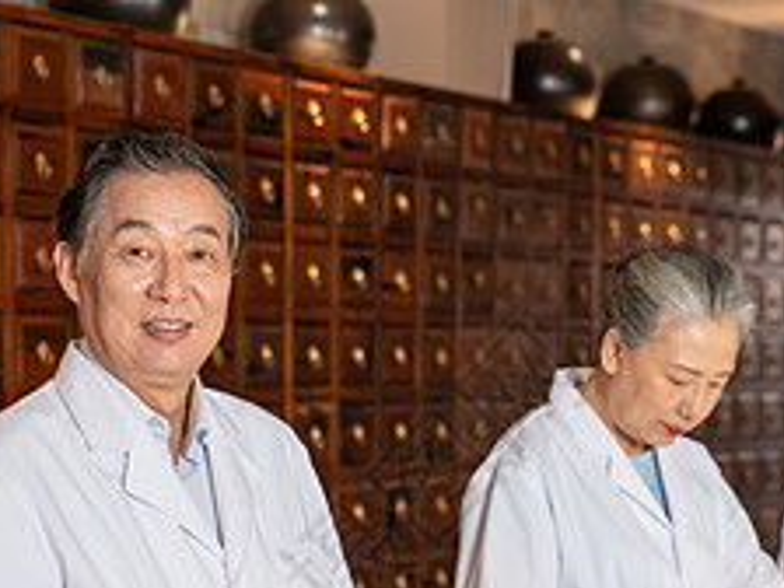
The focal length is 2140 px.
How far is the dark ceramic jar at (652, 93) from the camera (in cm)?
815.6
